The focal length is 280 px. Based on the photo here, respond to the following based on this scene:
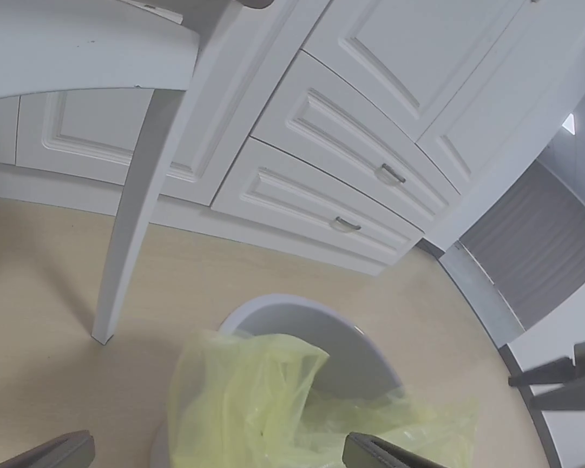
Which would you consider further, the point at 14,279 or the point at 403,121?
the point at 403,121

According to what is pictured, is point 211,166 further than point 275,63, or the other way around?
point 211,166

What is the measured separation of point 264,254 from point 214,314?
299 mm

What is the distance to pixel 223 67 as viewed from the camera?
438 mm

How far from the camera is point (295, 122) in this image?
56.1 centimetres

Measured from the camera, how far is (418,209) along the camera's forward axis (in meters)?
0.92

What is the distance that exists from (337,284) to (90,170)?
0.75 meters

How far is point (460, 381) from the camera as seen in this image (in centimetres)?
102.0

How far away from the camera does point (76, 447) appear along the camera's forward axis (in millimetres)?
52

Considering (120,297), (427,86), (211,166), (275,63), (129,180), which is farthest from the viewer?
(427,86)

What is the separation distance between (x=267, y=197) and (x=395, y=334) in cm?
63.0

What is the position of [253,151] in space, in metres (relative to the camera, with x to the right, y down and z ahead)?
(-0.073, -0.168, 0.567)

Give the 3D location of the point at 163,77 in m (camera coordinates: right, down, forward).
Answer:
(-0.067, -0.093, 0.143)

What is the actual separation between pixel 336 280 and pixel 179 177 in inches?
23.15

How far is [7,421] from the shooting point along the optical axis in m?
0.16

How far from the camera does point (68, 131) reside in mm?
375

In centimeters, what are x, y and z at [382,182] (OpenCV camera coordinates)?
(24.2, -14.2, 77.3)

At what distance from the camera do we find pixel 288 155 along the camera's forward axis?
0.61 metres

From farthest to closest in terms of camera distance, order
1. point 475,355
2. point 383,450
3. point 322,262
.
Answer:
point 475,355 > point 322,262 > point 383,450

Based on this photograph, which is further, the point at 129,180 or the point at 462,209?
the point at 462,209

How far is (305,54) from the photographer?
476 mm

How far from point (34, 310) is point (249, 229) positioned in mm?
518

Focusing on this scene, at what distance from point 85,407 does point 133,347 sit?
11.9 cm
